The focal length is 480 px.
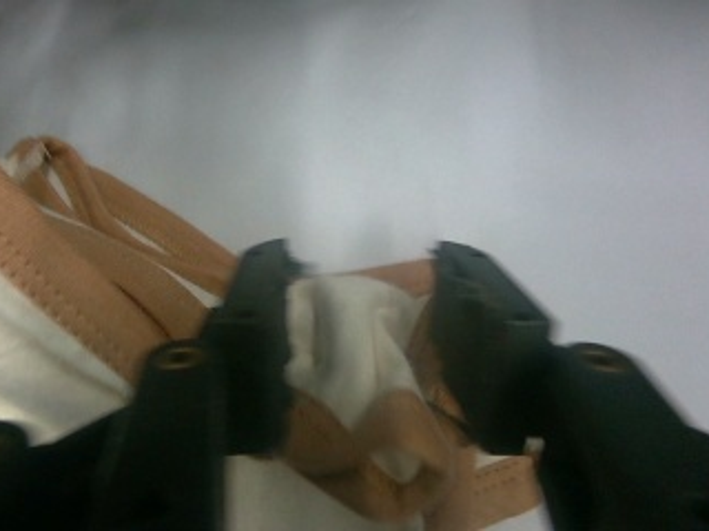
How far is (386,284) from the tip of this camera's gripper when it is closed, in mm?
17

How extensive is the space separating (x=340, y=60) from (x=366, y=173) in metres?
0.043

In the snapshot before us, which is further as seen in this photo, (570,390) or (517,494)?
(517,494)

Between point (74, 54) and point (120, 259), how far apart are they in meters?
0.093

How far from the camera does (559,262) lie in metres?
0.146

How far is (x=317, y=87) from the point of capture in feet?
0.531

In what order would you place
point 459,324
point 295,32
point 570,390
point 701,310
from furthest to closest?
point 295,32
point 701,310
point 459,324
point 570,390

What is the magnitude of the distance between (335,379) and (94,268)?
0.235ft

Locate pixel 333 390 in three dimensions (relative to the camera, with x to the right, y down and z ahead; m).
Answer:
(-0.005, 0.029, 0.113)

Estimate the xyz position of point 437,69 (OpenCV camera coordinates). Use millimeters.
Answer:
(27, -65, 162)

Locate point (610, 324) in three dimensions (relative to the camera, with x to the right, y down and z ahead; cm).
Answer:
(7.2, 1.7, 14.1)

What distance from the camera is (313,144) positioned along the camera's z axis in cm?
15.7

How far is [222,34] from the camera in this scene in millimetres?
168

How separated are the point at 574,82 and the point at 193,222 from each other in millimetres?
130

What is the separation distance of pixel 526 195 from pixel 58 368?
0.460 ft

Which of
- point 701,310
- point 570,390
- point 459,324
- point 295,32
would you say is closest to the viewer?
point 570,390

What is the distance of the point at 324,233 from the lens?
0.492 feet

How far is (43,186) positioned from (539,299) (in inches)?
6.42

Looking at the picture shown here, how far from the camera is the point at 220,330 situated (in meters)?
0.076

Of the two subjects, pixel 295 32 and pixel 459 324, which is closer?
pixel 459 324

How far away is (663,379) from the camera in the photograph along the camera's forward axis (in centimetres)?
13.7

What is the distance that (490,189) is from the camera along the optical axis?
0.151 metres

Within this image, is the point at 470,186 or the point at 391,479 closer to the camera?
the point at 391,479

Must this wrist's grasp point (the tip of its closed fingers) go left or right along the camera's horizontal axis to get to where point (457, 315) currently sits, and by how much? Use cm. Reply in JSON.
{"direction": "right", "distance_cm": 1.8}

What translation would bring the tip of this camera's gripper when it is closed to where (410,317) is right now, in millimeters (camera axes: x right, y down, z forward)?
(14, 6, 10)

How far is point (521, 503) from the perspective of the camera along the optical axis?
0.103 m

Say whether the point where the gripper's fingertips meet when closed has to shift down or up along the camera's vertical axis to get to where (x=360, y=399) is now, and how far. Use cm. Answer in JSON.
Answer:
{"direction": "down", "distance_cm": 2.3}
